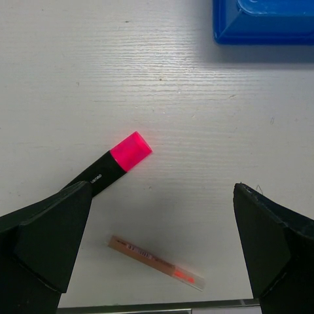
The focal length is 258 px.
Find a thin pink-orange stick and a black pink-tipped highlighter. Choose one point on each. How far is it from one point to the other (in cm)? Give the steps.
Thin pink-orange stick: pixel (155, 263), depth ≈ 26.9 cm
Black pink-tipped highlighter: pixel (113, 163), depth ≈ 24.2 cm
Difference in the image plane ≈ 11.2 cm
Depth difference = 26.9 − 24.2 = 2.7 cm
Total distance = √(difference in the image plane² + depth difference²) = √(11.2² + 2.7²) = 11.5 cm
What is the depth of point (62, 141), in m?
0.251
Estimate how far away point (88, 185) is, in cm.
14.9
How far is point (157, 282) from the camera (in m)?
0.281
